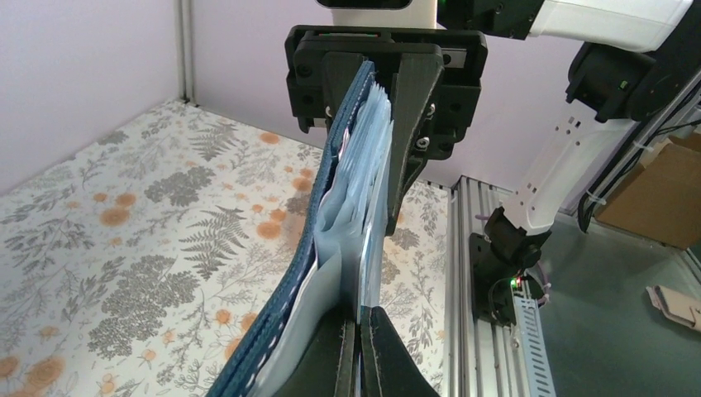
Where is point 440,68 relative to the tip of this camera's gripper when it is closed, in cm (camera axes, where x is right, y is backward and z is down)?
(3.8, -6.5, -9.2)

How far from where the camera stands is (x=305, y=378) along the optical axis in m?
0.058

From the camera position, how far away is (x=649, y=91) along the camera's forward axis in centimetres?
36.1

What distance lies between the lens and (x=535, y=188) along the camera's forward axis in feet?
1.646

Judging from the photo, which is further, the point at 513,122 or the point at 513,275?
the point at 513,122

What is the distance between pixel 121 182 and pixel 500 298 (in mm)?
677

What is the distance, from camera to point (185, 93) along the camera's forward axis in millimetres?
902

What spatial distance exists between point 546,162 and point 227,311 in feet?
1.562

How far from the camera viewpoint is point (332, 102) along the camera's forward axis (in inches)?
6.20

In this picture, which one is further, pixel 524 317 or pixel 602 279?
pixel 602 279

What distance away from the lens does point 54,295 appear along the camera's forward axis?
1.461 feet

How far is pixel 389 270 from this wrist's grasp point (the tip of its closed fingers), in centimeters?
52.5

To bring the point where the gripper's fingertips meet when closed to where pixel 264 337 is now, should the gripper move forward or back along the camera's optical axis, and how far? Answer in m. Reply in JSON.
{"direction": "back", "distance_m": 0.027}

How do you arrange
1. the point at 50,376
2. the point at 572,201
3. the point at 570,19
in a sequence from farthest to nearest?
the point at 572,201
the point at 50,376
the point at 570,19

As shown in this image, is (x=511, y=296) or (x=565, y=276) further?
(x=565, y=276)

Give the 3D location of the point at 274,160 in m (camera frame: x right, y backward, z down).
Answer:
(-0.164, -0.764, -0.078)

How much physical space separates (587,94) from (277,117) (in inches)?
26.63

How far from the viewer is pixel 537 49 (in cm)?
69.3

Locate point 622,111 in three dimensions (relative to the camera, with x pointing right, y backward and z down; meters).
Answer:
(0.294, -0.386, -0.094)

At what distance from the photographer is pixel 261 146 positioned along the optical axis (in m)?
0.791

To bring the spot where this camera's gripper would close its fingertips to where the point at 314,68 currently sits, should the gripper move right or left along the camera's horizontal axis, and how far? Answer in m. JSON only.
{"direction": "left", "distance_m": 0.020}

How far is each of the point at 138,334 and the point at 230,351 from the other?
0.369 ft

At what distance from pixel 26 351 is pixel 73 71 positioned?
17.23 inches

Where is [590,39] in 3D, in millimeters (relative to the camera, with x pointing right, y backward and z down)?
(214, -317, -141)

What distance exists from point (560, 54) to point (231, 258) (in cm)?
71.1

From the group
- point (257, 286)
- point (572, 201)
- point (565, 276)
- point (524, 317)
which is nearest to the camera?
point (257, 286)

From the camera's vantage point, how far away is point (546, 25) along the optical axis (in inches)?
11.11
